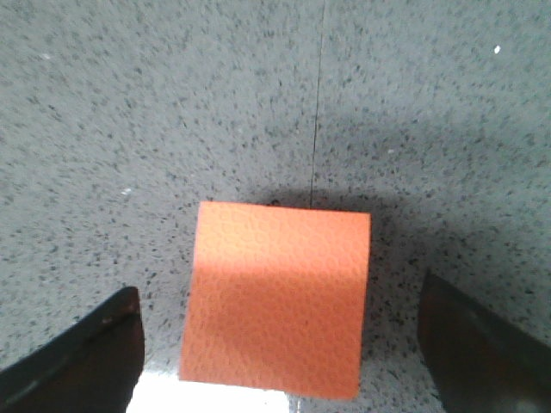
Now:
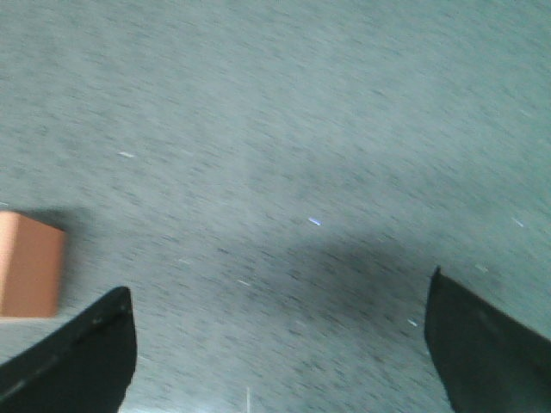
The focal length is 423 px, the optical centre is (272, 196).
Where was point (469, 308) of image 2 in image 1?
on the gripper
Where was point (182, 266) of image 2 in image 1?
[118, 196]
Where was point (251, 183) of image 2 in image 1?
[208, 83]
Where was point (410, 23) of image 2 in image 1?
out of view
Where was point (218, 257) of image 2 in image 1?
[164, 183]
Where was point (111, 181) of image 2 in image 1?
[25, 92]
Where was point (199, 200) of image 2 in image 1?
[138, 109]
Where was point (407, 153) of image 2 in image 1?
[427, 26]
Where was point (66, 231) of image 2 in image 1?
out of view
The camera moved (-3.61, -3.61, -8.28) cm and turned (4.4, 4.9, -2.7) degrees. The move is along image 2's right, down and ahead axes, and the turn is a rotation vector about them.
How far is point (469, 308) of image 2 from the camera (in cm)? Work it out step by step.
Match in image 1: it moves with the camera, so can't triangulate
Estimated depth ≈ 9.3 cm
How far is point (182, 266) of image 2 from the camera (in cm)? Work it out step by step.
Match in image 1: (118, 196)
Lens distortion: small
With the camera's turn undone = (118, 196) rotated by (-4.4, -4.9, 2.7) degrees = (75, 221)
Disparity in x = 75 − 182 = -107 px
Pixels from centre = 75 − 272 = -197 px
Depth = (focal length × move right − pixels from centre × move ahead) ÷ disparity = (423 × (-3.61) − (-197) × (-8.28)) ÷ (-107) = (-1527.03 − 1631.16) ÷ (-107) = -3158.19 ÷ (-107) = 29.5 cm
